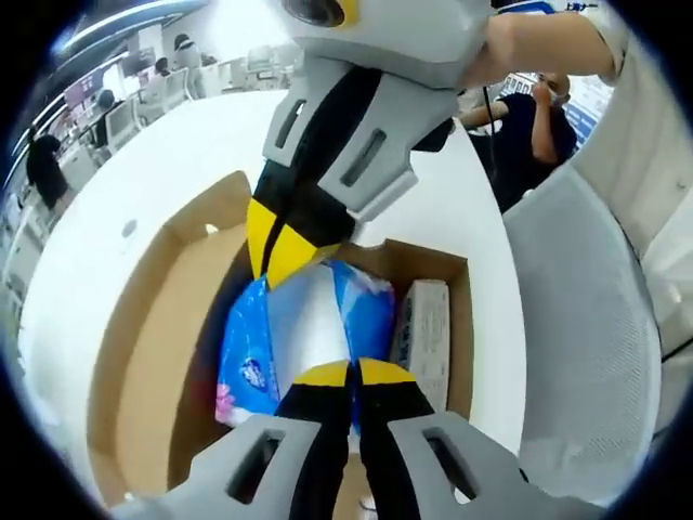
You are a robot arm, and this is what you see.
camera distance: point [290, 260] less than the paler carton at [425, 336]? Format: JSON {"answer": true}
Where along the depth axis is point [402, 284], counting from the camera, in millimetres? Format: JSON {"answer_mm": 179}
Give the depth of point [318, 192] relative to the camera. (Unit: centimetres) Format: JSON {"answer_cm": 9.8}
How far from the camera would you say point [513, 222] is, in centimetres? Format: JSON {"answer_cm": 31.0}
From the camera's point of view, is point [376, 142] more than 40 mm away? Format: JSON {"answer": true}
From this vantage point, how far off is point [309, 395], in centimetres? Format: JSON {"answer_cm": 7.1}
